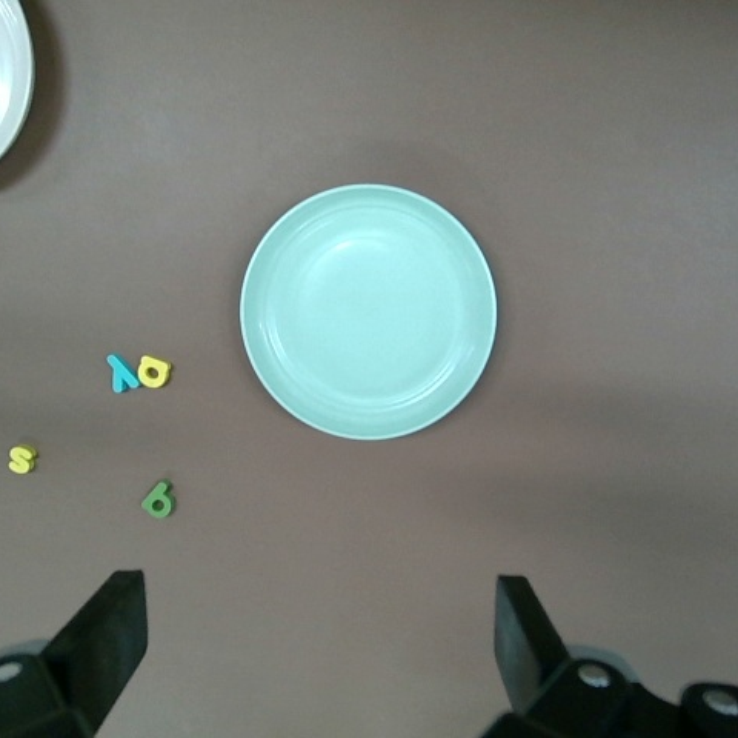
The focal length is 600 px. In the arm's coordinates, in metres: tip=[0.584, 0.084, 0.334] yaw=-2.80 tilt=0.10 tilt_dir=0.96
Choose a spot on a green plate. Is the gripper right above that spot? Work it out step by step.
Green plate: pixel (368, 309)
Going straight down, the gripper lands at: (379, 375)
Gap right in the image ≈ -0.010 m
Gap up in the image ≈ 0.053 m
Image right, in the arm's axes = (cos(yaw), sin(yaw)) = (cos(-2.80), sin(-2.80)) = (-0.942, -0.335)
Image up, in the arm's axes = (-sin(yaw), cos(yaw)) = (0.335, -0.942)
Move = gap right × image right + gap up × image up = -0.010 × (-0.942, -0.335) + 0.053 × (0.335, -0.942) = (0.027, -0.047) m
New position = tip + move = (0.584, 0.084) + (0.027, -0.047) = (0.611, 0.037) m
Distance to move = √(0.027² + (-0.047)²) = 0.054 m
Lined up (within 0.02 m)? 0.054 ≥ 0.02, so no
